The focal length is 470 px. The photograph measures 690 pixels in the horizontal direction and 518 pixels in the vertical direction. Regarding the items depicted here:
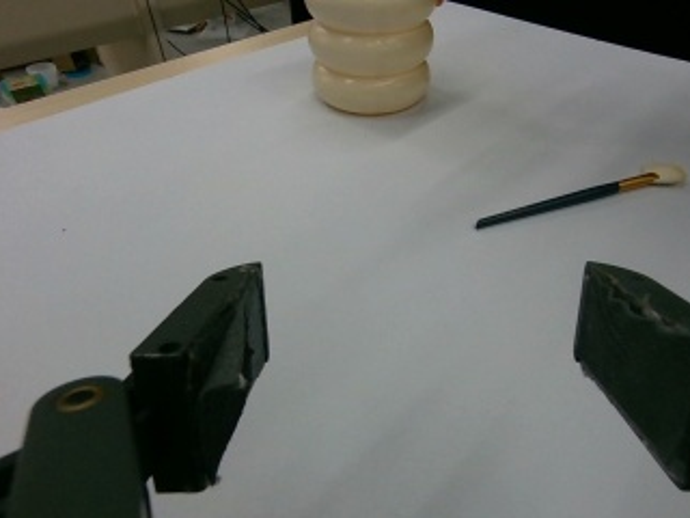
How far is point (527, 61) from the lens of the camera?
1.551ft

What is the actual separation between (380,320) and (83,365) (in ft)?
0.457

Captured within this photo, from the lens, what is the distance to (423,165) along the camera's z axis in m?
0.340

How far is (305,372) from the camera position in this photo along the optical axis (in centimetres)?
21.7

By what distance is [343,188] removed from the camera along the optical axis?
0.321 meters

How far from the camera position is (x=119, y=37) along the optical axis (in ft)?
5.231

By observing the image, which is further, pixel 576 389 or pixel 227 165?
pixel 227 165

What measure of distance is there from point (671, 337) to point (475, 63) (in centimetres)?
46.4

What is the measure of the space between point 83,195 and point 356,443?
252 mm

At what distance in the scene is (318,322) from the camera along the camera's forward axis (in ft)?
0.779

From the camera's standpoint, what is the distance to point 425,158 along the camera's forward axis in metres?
0.346

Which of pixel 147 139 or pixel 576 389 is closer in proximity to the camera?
pixel 576 389

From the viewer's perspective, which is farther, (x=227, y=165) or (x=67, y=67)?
(x=67, y=67)

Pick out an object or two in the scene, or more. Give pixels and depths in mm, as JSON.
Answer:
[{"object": "brush", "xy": [576, 197], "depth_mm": 295}, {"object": "holder", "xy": [371, 55], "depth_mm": 353}]

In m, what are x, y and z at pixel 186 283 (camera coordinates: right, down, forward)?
(-0.085, 0.013, 0.261)

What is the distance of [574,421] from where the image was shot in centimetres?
19.2

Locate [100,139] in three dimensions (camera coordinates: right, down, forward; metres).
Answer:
(-0.188, -0.093, 0.378)

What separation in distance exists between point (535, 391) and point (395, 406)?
0.209ft
